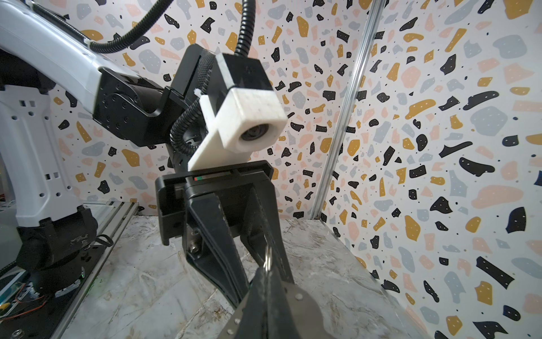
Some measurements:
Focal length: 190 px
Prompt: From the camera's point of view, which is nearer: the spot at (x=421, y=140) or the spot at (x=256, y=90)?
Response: the spot at (x=256, y=90)

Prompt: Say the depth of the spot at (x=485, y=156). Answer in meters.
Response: around 0.407 metres

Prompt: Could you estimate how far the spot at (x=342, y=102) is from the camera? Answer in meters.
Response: around 0.776 metres

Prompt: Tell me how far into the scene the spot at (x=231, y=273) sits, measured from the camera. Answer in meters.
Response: around 0.118 metres

